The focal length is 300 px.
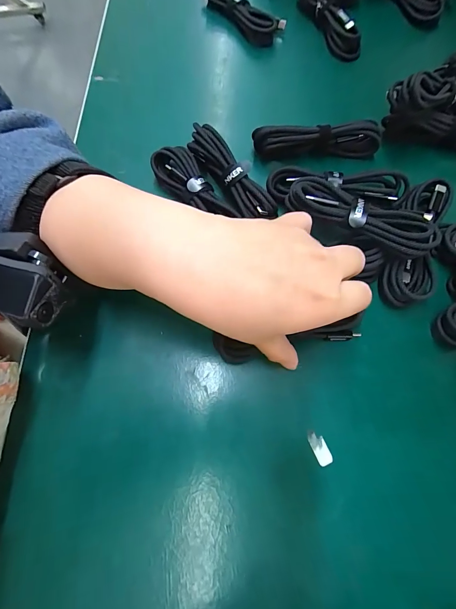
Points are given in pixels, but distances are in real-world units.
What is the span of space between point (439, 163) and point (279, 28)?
23.6 centimetres

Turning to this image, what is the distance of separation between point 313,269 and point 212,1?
0.398m

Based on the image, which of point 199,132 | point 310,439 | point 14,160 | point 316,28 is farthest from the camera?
point 316,28

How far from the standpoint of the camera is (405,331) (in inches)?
9.26

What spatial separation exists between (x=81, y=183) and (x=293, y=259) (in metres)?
0.130

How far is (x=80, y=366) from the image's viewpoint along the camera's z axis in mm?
223

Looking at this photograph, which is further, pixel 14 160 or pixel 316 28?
pixel 316 28

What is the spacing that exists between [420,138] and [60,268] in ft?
1.074

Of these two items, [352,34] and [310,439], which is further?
[352,34]

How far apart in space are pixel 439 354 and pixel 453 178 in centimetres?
20.6

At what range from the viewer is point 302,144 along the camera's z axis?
271 millimetres

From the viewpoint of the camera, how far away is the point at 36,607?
0.768 feet

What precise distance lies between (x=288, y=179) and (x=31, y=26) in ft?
6.693

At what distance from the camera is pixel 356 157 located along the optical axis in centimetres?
28.7

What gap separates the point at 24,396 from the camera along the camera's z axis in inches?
8.50

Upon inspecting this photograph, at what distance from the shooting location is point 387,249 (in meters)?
0.231

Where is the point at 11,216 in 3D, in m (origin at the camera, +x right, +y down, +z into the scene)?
(-0.125, -0.051, 0.174)

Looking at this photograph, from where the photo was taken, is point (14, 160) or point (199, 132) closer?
point (14, 160)

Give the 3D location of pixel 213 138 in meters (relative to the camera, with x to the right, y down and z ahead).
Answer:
(-0.012, -0.139, 0.252)

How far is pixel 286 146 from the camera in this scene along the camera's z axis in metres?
0.271

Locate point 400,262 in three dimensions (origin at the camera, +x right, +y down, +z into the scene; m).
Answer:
(0.134, -0.033, 0.234)

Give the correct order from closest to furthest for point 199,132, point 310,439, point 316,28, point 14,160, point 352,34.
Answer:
point 14,160 < point 310,439 < point 199,132 < point 352,34 < point 316,28

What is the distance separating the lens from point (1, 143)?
0.585 ft
